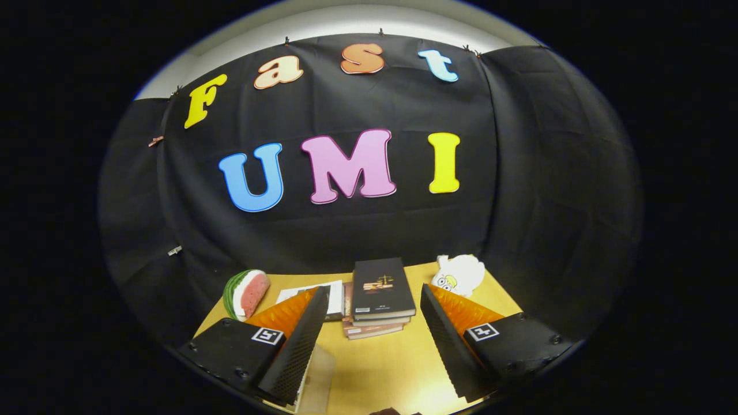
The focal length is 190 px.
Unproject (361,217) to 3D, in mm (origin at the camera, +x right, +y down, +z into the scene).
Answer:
(-59, 13, 813)

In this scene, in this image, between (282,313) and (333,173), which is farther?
(333,173)

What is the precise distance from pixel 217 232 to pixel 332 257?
632 mm

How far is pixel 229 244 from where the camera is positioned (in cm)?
74.3

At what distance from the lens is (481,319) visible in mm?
83

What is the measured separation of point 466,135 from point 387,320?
90.9 cm

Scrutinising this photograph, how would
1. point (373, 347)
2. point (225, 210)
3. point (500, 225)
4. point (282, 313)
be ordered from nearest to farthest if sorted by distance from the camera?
point (282, 313), point (373, 347), point (225, 210), point (500, 225)

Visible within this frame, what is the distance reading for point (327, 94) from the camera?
592mm

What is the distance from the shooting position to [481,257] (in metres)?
1.054

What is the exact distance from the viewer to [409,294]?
0.465 metres

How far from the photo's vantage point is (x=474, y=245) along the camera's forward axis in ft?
3.238

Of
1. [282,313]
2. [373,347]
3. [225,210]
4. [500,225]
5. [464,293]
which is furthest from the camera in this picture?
[500,225]

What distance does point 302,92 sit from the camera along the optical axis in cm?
57.1

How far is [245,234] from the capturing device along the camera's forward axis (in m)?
0.758

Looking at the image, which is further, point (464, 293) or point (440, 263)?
point (440, 263)

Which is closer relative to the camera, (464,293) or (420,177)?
(464,293)

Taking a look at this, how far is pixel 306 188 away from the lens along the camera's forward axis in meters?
0.735

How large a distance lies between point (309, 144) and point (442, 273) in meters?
0.734

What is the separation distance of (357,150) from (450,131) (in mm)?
434

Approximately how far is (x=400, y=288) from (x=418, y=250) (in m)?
0.449

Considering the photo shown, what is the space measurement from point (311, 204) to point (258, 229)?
308mm

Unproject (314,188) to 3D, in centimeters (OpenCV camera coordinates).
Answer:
(-24.7, -12.3, 74.0)

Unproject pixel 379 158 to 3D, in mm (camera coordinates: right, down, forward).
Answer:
(17, -259, 731)
